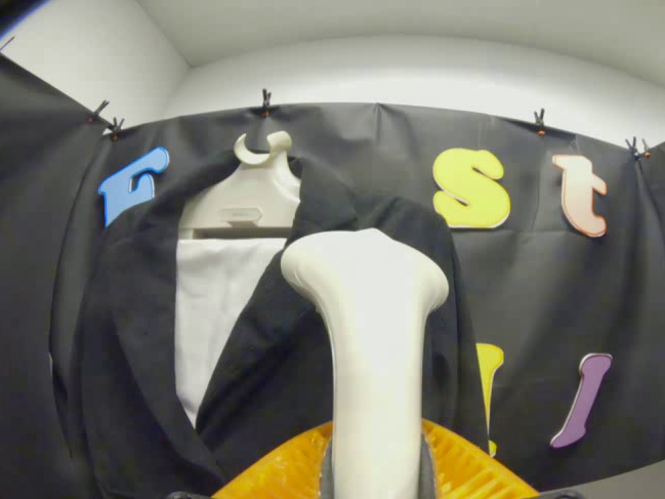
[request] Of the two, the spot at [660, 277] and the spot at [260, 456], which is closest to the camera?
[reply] The closer one is the spot at [260, 456].
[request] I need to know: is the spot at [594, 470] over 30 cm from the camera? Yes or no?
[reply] Yes.
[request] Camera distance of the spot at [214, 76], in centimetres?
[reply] Estimated at 142.1 cm.
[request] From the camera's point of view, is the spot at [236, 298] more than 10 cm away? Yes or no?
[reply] Yes.
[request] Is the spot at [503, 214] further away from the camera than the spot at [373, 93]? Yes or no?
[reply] No.
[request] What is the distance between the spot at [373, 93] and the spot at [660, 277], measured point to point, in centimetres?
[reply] Roughly 114.5 cm in a straight line.
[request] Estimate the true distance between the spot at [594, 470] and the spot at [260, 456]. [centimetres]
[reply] About 96.2 cm.
